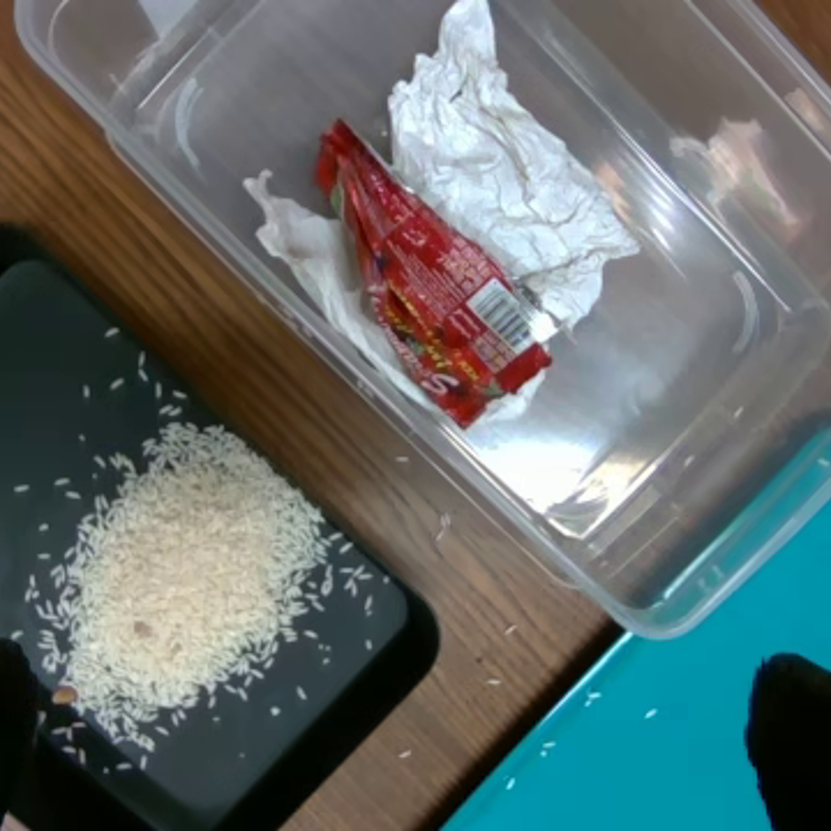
Query: Whats the length of the red wrapper
In metres, please. Return JSON.
Result: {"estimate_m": 0.129}
Query: Tell me how far into the scene the red wrapper sits, measured from the camera. In metres, please. Return JSON.
Result: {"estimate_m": 0.315}
